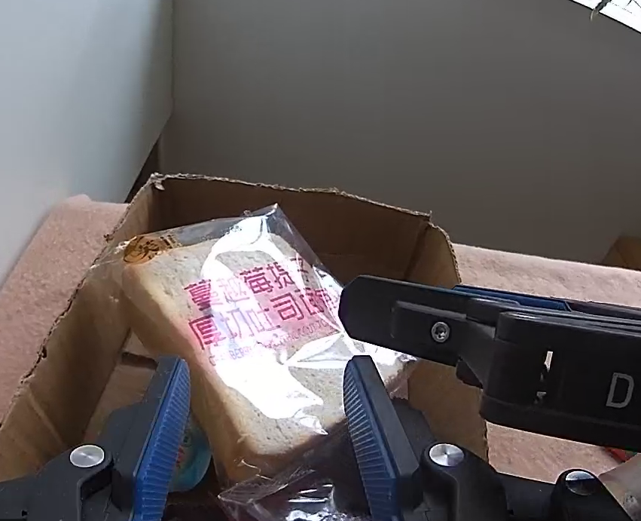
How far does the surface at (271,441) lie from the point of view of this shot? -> Maybe 140 millimetres.
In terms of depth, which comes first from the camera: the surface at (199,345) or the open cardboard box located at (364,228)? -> The nearer one is the surface at (199,345).
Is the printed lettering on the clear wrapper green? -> No, it is pink.
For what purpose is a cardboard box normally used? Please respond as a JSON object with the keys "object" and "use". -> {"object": "cardboard box", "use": "storing or transporting items"}
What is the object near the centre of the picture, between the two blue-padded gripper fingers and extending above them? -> It is a piece of sliced bread in a clear plastic wrapper.
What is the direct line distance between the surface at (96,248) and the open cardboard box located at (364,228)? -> roughly 171 millimetres
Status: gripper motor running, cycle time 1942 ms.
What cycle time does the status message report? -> The status message reports a cycle time of 1942 ms.
